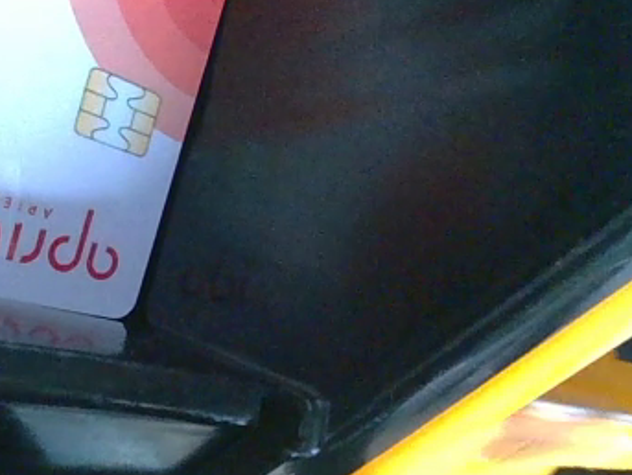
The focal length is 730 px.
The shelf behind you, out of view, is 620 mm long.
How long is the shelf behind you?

620 mm.

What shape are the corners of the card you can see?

The visible corner of the card is rounded.

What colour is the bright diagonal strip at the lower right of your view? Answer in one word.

Yellow.

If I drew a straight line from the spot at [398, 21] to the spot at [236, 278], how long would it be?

3.4 cm

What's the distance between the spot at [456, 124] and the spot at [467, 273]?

1.5 cm

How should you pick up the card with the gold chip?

Grip it gently by its edges so you don't bend it or scratch the chip.

